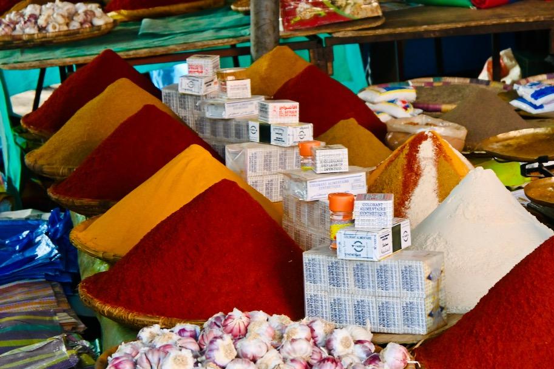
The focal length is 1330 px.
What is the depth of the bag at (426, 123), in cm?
370.0
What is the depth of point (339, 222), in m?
2.456
